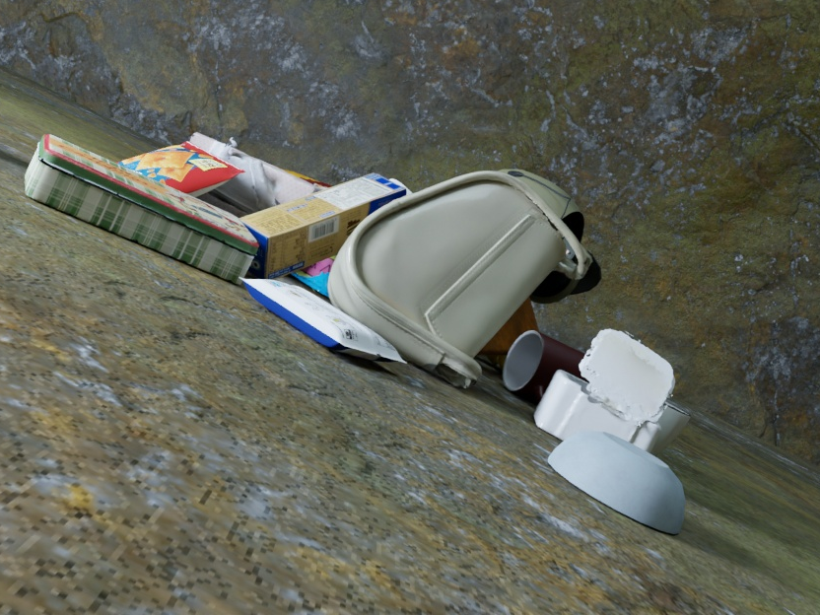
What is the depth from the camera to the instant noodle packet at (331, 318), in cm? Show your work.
Edges: (252, 279), (384, 360)
Actual span across the view ≈ 13.0 cm
Span in pixels = √((384 − 252)² + (360 − 279)²) = 155 px
Focal length ≈ 900 px
Depth = focal length × actual span / span in pixels = 900 × 13.0 / 155 = 75.5 cm
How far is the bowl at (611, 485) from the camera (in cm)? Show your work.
Edges: (552, 451), (683, 523)
Actual span across the view ≈ 11.3 cm
Span in pixels = √((683 − 552)² + (523 − 451)²) = 149 px
Depth = focal length × actual span / span in pixels = 900 × 11.3 / 149 = 68.3 cm
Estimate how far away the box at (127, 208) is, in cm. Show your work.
Edges: (30, 162), (252, 259)
Actual span across the view ≈ 21.9 cm
Span in pixels = √((252 − 30)² + (259 − 162)²) = 242 px
Depth = focal length × actual span / span in pixels = 900 × 21.9 / 242 = 81.4 cm
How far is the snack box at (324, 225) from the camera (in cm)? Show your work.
Edges: (258, 243), (407, 192)
Actual span across the view ≈ 16.9 cm
Span in pixels = √((407 − 258)² + (243 − 192)²) = 157 px
Depth = focal length × actual span / span in pixels = 900 × 16.9 / 157 = 96.9 cm
